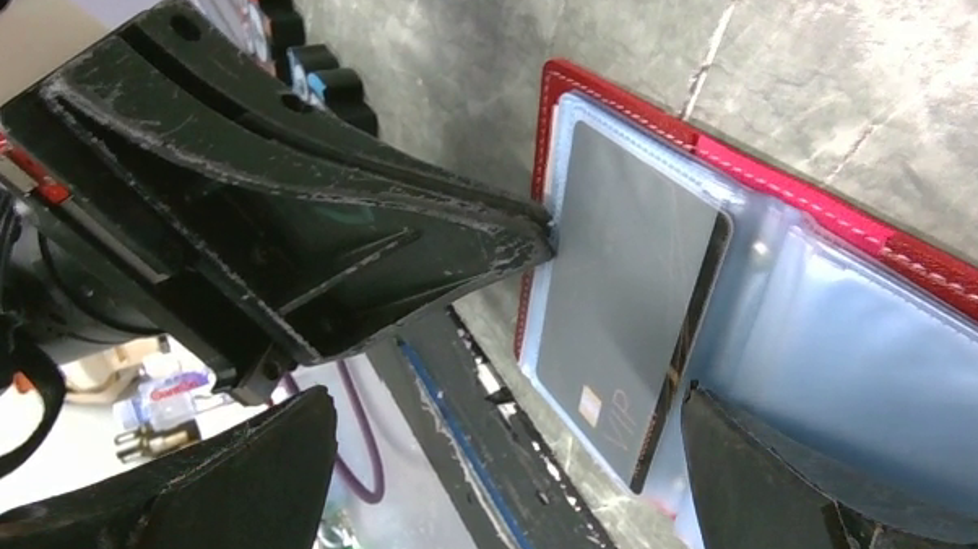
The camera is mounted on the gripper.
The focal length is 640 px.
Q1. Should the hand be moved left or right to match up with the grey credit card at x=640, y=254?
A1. Right

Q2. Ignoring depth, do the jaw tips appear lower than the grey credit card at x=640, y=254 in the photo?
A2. Yes

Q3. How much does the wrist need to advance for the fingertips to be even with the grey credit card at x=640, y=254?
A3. 2.9 cm

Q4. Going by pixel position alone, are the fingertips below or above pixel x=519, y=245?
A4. Below

